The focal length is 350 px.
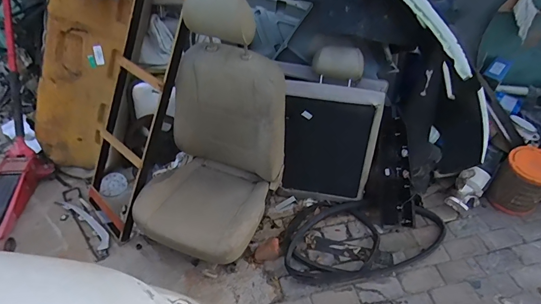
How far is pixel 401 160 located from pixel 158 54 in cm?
134.4

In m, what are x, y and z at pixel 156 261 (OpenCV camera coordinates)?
(-0.524, 0.503, 1.630)

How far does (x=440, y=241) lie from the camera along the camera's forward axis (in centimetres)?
169.4

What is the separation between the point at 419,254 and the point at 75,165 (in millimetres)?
1824

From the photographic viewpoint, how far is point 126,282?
24.18 inches

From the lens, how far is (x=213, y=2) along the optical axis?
1192 mm

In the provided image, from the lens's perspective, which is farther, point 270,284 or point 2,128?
point 2,128

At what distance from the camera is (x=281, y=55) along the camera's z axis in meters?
1.927

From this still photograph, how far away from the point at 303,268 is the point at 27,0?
6.795 ft

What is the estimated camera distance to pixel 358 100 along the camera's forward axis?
160.6cm

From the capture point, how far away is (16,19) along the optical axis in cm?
189.7

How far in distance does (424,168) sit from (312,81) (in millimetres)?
716

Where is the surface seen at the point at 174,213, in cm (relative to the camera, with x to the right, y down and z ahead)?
(-40.2, 25.8, 148.5)

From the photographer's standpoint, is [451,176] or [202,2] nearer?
[202,2]

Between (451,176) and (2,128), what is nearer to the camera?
(451,176)

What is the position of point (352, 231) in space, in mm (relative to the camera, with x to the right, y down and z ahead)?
(399, 391, 1733)

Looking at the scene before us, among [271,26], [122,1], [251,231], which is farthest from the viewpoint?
[271,26]

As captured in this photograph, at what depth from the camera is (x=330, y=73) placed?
1624mm

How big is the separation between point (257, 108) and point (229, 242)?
1.815 ft

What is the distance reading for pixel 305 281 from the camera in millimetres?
1545

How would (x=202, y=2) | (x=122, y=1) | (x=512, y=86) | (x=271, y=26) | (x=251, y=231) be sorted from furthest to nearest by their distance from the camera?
(x=512, y=86)
(x=271, y=26)
(x=122, y=1)
(x=251, y=231)
(x=202, y=2)

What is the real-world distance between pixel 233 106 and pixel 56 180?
3.848ft

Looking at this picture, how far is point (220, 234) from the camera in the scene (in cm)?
144.2
